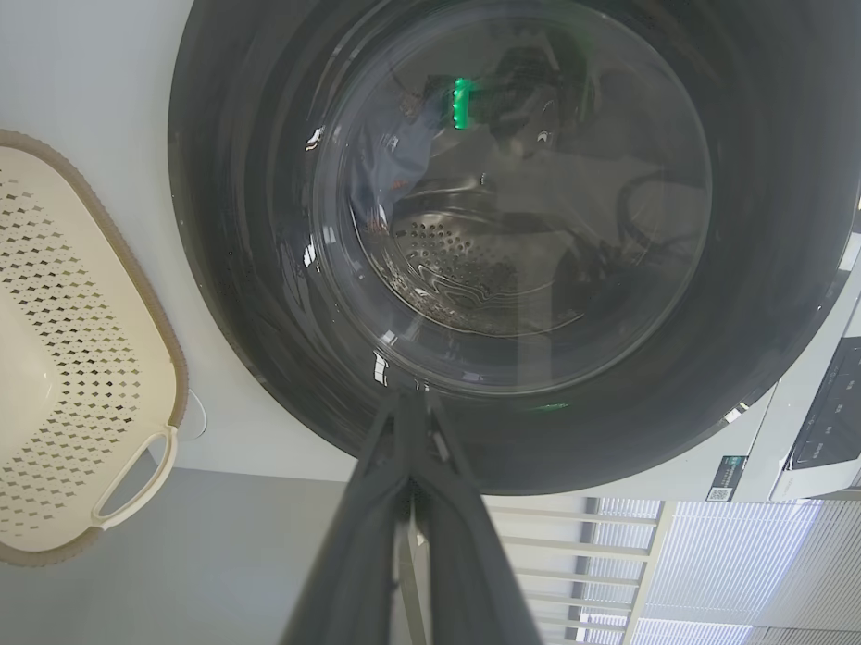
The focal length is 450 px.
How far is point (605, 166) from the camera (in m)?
0.321
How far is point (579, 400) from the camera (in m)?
0.371
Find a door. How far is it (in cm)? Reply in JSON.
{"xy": [248, 279], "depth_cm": 34.2}
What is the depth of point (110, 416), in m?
0.436
